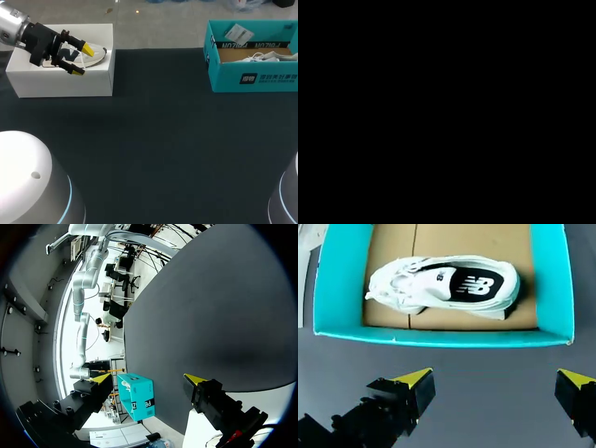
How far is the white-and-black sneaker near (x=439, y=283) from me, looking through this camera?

0.227 meters

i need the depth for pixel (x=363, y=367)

0.413 meters

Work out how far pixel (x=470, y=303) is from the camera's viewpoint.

0.232 meters

